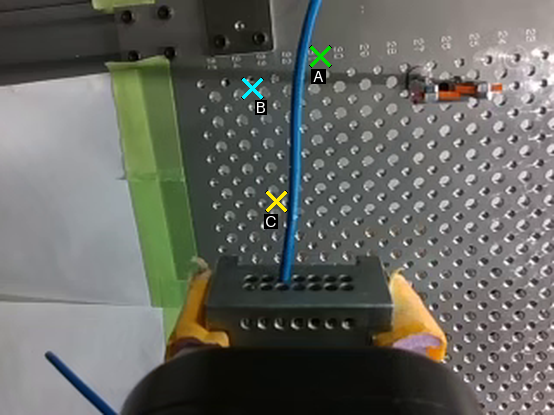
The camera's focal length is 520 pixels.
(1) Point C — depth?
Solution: Point C appears at a camera distance of 441 mm.
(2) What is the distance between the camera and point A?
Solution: The depth of point A is 405 mm.
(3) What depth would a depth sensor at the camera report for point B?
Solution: From where the picture was taken, point B is about 418 mm away.
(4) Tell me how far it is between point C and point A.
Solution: The actual distance between point C and point A is close to 122 mm.
